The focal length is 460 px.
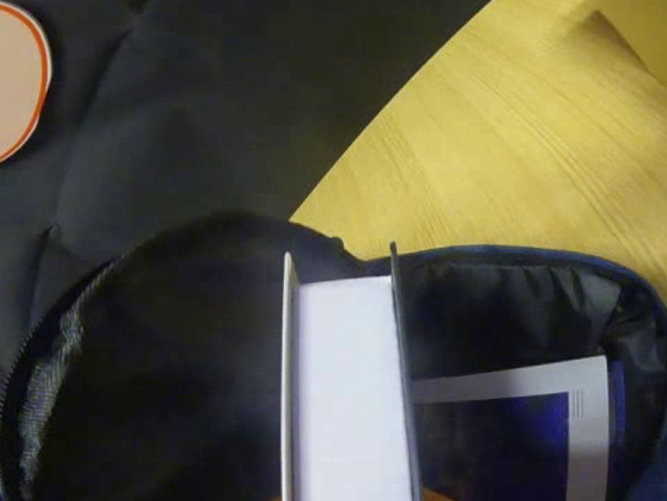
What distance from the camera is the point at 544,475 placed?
0.182 metres

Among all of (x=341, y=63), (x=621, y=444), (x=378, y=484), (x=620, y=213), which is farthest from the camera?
(x=341, y=63)

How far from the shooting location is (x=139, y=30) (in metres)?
0.346

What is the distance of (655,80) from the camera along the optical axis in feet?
0.784

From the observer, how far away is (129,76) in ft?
1.256

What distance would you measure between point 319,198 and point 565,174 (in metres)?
0.360

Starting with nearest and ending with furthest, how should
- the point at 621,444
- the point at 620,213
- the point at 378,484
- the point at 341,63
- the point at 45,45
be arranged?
the point at 378,484
the point at 621,444
the point at 620,213
the point at 45,45
the point at 341,63

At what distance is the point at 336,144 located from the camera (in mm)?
560

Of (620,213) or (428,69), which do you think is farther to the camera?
(428,69)

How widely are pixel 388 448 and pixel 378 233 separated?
1.164 ft

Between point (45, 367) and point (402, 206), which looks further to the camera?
point (402, 206)

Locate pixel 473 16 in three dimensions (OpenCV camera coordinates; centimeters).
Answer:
(15.9, -31.7, 44.2)

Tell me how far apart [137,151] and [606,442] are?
1.684ft

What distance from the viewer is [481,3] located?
0.427 metres

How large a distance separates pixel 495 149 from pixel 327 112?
0.222 metres

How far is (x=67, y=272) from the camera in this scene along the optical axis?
21.61 inches

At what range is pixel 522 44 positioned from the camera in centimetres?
36.2

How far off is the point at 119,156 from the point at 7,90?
0.536 ft

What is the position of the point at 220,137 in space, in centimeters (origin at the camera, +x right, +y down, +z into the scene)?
(-12.8, -14.8, 48.9)

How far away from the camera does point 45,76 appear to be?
34.7 cm

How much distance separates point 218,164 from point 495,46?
1.141ft

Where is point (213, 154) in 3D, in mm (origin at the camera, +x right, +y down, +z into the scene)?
(-141, -131, 509)

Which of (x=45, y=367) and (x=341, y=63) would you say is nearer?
(x=45, y=367)
